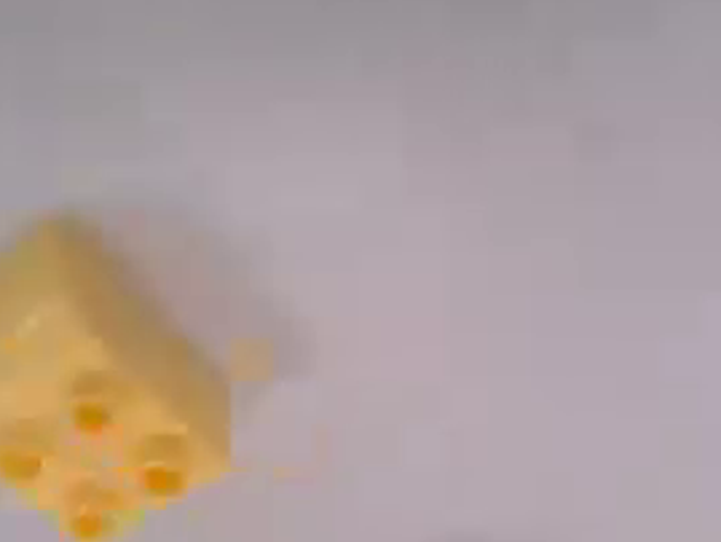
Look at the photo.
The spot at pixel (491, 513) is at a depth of 20.7 centimetres.
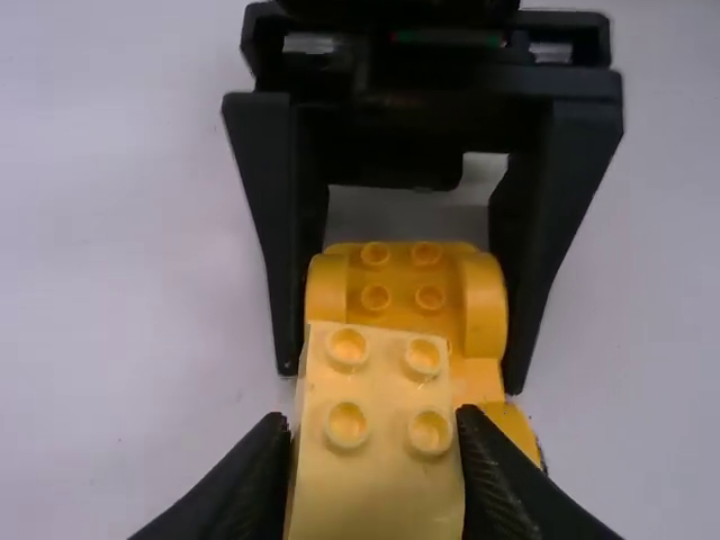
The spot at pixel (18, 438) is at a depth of 13.0 centimetres.
